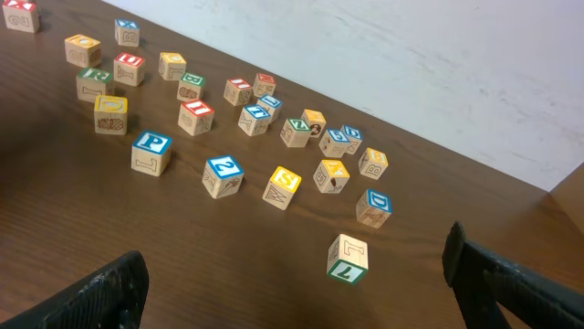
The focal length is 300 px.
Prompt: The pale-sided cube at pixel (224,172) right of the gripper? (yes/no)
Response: No

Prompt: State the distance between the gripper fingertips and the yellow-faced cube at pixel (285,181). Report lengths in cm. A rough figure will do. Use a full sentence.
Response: The yellow-faced cube at pixel (285,181) is located 22 cm from the end effector's fingertips.

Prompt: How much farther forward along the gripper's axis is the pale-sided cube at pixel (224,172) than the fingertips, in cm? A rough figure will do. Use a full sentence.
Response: The axial distance from the jaws to the pale-sided cube at pixel (224,172) is 19 cm.

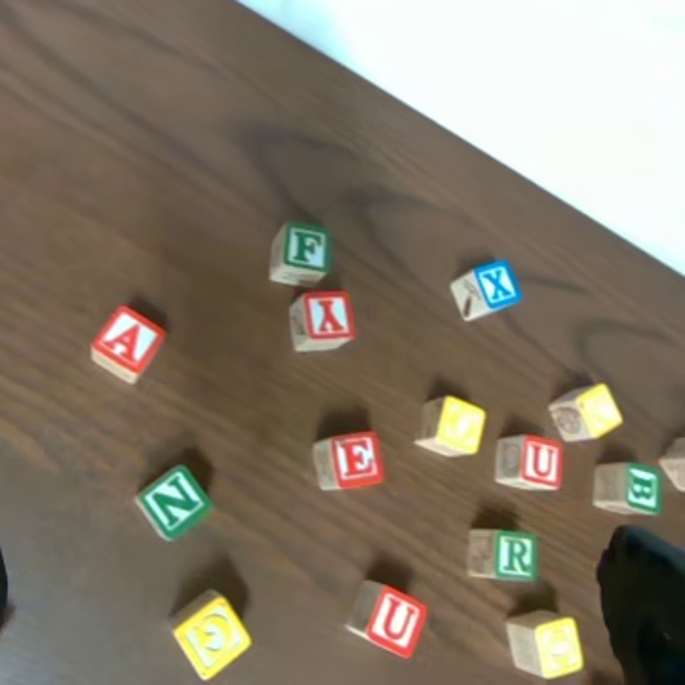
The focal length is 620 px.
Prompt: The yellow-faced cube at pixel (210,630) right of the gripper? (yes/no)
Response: No

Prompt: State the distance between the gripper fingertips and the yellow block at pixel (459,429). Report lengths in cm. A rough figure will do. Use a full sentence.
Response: The yellow block at pixel (459,429) is located 31 cm from the end effector's fingertips.

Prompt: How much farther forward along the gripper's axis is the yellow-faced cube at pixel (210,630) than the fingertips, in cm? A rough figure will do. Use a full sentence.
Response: The axial distance from the jaws to the yellow-faced cube at pixel (210,630) is 15 cm.

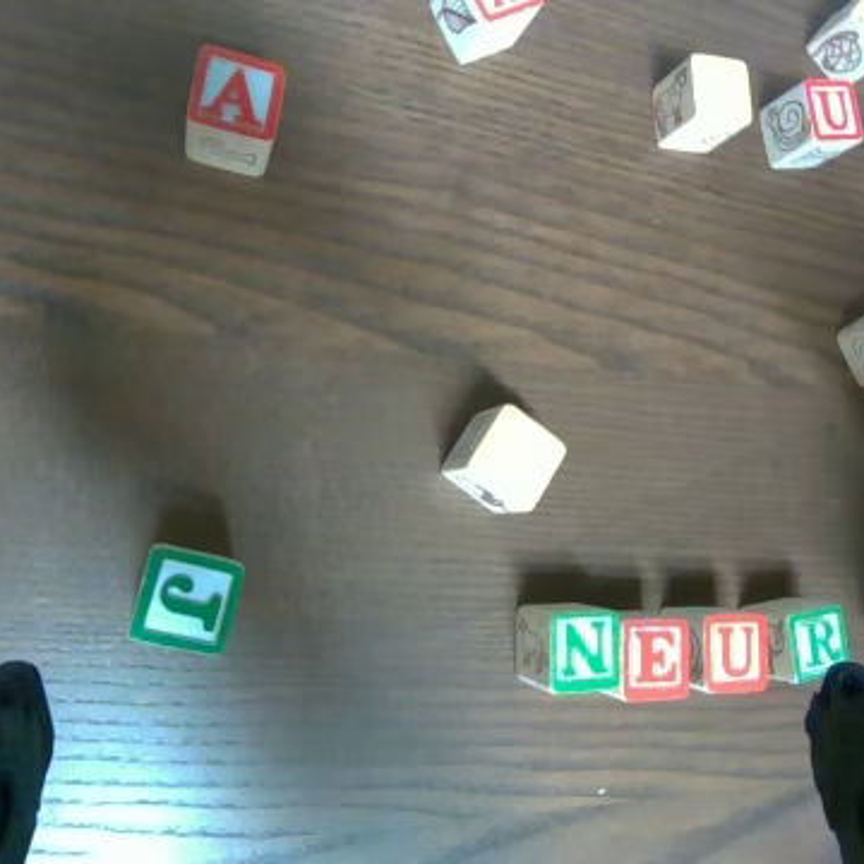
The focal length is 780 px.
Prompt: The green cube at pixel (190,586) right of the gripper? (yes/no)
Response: No

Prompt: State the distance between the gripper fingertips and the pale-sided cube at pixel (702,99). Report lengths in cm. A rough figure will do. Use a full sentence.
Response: The pale-sided cube at pixel (702,99) is located 32 cm from the end effector's fingertips.

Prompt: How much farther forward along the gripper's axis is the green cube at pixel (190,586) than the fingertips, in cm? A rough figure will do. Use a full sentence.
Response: The axial distance from the jaws to the green cube at pixel (190,586) is 13 cm.

